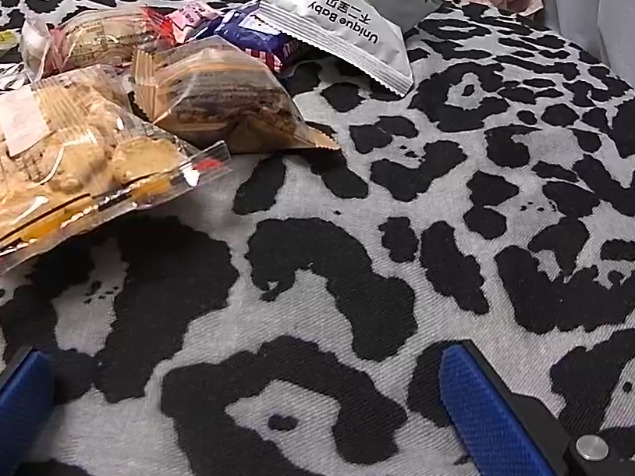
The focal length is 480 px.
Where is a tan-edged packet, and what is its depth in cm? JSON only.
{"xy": [207, 91], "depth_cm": 16.1}
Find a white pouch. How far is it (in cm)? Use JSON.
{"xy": [349, 3], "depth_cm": 21.2}
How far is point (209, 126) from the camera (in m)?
0.164
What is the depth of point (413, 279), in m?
0.139
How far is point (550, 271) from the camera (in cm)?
13.6
